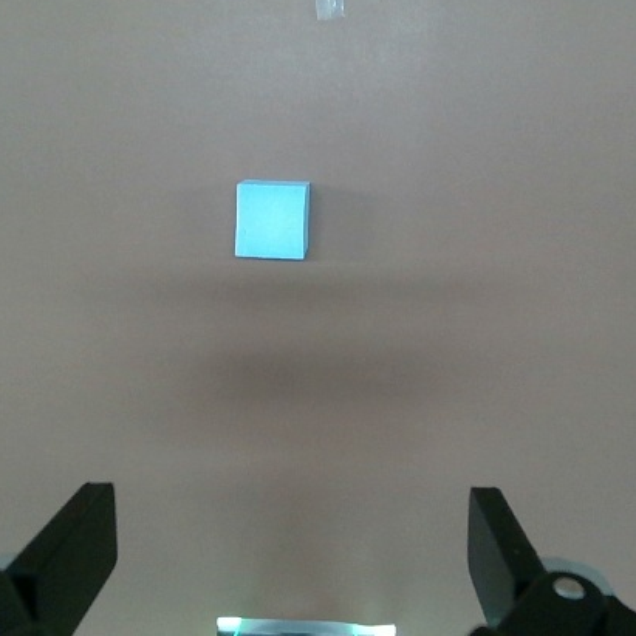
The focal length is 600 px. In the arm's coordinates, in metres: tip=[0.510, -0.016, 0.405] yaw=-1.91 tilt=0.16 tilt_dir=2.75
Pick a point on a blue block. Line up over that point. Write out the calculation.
Blue block: at (271, 209)
Where the gripper would land: (325, 230)
Error right in the image ≈ -0.043 m
Error up in the image ≈ 0.029 m
Image right, in the arm's axes = (cos(yaw), sin(yaw)) = (cos(-1.91), sin(-1.91)) = (-0.333, -0.943)
Image up, in the arm's axes = (-sin(yaw), cos(yaw)) = (0.943, -0.333)
Move = error right · image right + error up · image up = -0.043 · (-0.333, -0.943) + 0.029 · (0.943, -0.333) = (0.042, 0.031) m
Goal = tip + move = (0.510, -0.016) + (0.042, 0.031) = (0.552, 0.015) m
Distance to move = √(0.042² + 0.031²) = 0.052 m
Lined up before the move (within 0.02 m)? 0.052 ≥ 0.02, so no
